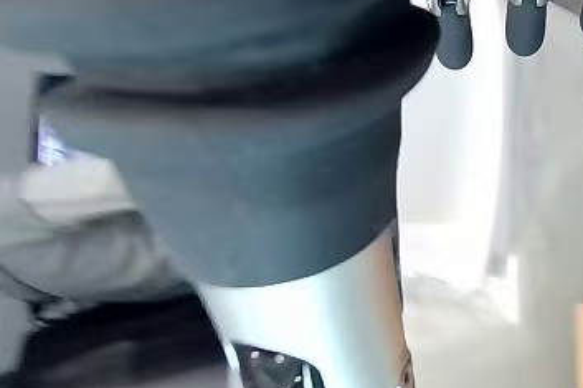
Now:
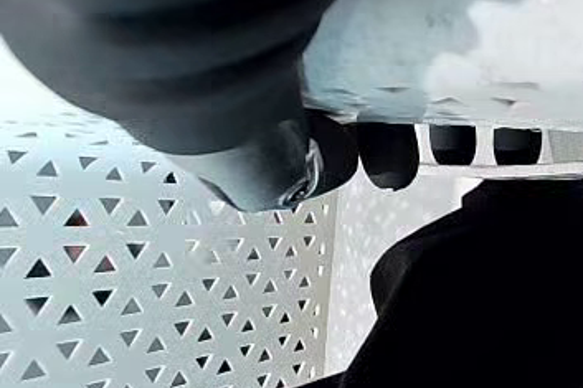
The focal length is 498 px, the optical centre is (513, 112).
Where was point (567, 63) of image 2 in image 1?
moved
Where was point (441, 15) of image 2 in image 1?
moved
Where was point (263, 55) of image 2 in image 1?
on the gripper
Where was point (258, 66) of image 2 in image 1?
on the gripper
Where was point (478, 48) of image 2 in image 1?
moved
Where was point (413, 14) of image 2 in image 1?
moved
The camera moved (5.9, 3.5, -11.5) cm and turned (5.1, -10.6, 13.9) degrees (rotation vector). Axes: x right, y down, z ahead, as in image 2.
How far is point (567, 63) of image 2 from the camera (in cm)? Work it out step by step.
Match in image 1: it moved, so can't triangulate
Estimated depth ≈ 6.0 cm
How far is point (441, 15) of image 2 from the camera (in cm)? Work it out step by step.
Match in image 1: it moved, so can't triangulate
Estimated depth ≈ 6.3 cm
